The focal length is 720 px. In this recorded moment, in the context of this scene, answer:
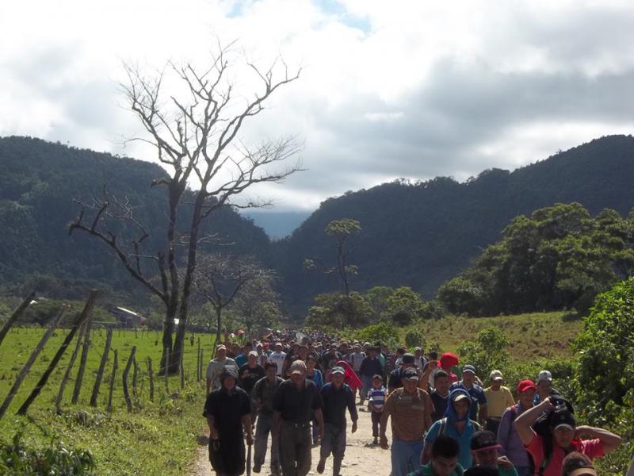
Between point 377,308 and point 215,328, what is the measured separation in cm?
1718

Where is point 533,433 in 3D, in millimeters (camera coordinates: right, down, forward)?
(1737, 1565, 5781)

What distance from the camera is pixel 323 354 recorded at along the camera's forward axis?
18.0m

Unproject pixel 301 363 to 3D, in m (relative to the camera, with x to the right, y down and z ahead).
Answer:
(-0.19, 1.54, 8.84)

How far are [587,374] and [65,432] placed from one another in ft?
26.1

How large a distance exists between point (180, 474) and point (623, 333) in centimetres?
713

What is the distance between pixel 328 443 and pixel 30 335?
1331 inches

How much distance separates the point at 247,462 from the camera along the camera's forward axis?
985 cm

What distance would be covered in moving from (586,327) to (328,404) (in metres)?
5.47

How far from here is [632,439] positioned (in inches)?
364

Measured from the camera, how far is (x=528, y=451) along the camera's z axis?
5.93 m

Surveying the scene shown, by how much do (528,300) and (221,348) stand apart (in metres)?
44.8

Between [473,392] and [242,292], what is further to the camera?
[242,292]

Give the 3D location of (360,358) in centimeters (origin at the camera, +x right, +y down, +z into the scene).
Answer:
(115, 315, 1894)

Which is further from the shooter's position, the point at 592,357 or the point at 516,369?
the point at 516,369

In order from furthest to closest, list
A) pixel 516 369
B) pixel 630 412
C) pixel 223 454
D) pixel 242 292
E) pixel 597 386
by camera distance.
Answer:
1. pixel 242 292
2. pixel 516 369
3. pixel 597 386
4. pixel 630 412
5. pixel 223 454

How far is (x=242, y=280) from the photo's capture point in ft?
127

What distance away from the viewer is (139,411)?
548 inches

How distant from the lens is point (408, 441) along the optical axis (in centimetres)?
762

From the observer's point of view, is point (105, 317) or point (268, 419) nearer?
point (268, 419)

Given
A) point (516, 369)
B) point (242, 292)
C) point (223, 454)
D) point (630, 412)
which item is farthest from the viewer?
point (242, 292)

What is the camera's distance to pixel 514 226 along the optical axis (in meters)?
56.6

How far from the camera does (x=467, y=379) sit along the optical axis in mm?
9148
